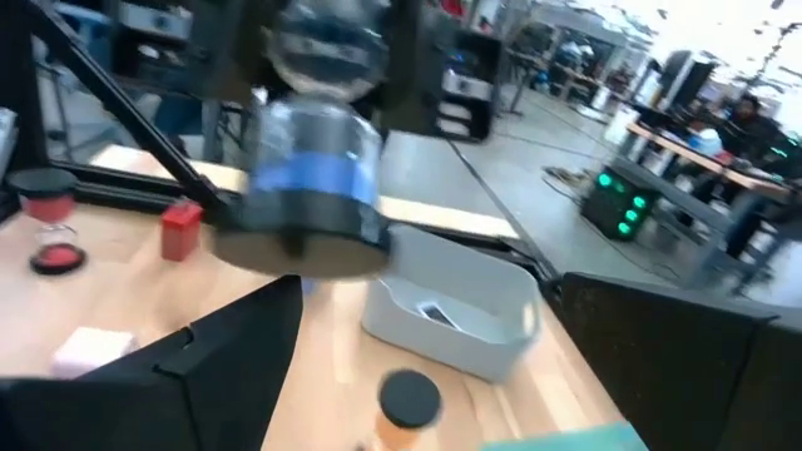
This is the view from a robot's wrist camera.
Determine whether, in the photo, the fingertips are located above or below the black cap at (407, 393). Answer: above
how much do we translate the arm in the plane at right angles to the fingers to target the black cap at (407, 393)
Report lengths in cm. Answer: left by 0.5 centimetres, down by 15.8 centimetres
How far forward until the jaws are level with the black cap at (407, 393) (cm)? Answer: roughly 13.0 centimetres
